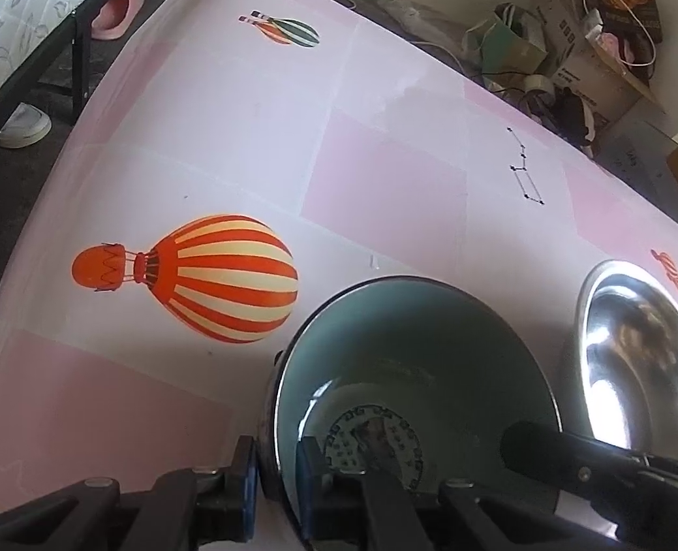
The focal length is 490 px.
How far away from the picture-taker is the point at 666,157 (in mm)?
760

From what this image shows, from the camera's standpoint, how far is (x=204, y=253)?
20.5cm

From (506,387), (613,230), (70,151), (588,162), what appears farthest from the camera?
(588,162)

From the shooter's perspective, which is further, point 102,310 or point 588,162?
point 588,162

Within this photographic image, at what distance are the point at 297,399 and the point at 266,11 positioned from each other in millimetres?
283

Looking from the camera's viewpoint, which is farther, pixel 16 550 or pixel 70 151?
pixel 70 151

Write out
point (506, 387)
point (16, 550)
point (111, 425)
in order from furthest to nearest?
point (506, 387) > point (111, 425) > point (16, 550)

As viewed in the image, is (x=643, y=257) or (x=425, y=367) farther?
(x=643, y=257)

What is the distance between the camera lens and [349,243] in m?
0.244

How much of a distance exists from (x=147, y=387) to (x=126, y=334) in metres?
0.023

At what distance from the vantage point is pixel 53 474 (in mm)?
138

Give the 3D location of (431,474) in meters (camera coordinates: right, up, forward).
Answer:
(0.038, -0.077, 0.179)

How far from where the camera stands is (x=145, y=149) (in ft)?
0.723

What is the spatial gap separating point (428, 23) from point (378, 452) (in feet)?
5.090

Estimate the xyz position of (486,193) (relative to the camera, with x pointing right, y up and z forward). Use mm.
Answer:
(99, 56, 315)

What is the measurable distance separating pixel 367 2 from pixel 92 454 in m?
1.574

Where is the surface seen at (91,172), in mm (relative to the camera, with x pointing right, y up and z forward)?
(-114, 52, 205)

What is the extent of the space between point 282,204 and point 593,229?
0.262 m

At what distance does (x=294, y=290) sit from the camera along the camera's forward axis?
0.217 m

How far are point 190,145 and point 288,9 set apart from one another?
6.78 inches

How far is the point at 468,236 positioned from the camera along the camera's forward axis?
0.935ft

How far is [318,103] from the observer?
0.288 m

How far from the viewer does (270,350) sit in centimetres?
19.7
